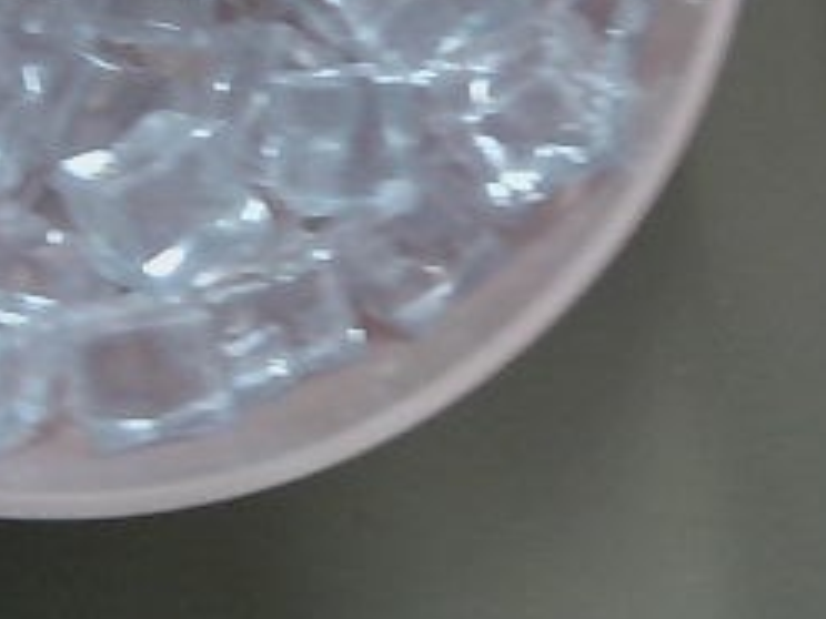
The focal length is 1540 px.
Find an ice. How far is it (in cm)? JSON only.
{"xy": [141, 361], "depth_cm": 24.7}
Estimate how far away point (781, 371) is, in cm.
32.0
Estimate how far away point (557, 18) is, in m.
0.248
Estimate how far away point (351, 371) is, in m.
0.249
